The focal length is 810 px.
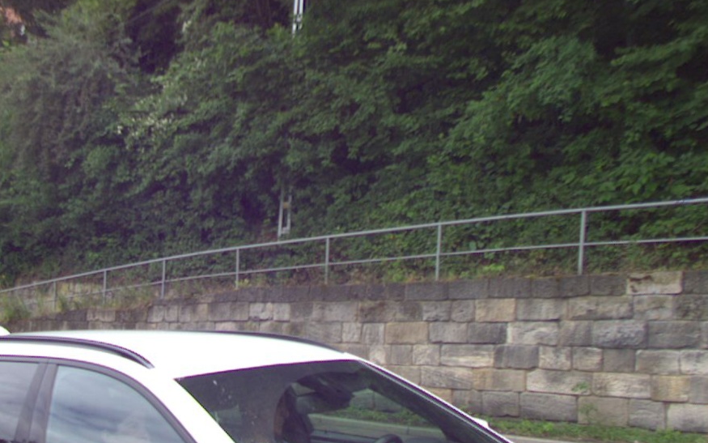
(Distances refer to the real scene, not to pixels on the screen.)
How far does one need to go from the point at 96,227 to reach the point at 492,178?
33.5ft

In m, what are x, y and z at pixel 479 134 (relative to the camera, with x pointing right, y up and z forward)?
(1.84, 1.26, 13.20)

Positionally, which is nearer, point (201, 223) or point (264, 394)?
point (264, 394)

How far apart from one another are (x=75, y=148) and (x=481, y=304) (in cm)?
1182

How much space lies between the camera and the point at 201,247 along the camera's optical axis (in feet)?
56.0

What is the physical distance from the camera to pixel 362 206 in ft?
48.4

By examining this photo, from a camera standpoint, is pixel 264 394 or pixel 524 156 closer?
pixel 264 394

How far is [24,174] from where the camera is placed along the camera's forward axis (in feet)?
68.8

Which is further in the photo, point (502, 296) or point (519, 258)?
point (519, 258)

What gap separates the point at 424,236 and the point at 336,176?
2302mm

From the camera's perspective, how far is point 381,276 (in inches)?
558

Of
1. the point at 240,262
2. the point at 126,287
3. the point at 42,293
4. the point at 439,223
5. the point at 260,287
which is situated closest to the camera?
the point at 439,223

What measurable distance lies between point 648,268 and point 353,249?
520 cm

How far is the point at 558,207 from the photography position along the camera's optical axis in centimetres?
1279

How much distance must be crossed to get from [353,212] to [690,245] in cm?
527

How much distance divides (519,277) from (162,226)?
924 centimetres

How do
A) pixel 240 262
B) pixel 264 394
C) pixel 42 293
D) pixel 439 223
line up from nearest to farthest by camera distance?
pixel 264 394, pixel 439 223, pixel 240 262, pixel 42 293

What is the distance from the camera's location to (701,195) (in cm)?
1233

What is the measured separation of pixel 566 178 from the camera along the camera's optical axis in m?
13.7

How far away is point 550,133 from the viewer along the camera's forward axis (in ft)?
43.8

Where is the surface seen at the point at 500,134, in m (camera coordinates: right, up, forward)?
(2.15, 1.24, 13.16)

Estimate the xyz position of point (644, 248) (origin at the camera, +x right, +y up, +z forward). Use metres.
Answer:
(3.89, -0.40, 12.11)

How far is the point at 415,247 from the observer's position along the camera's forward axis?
1388 cm
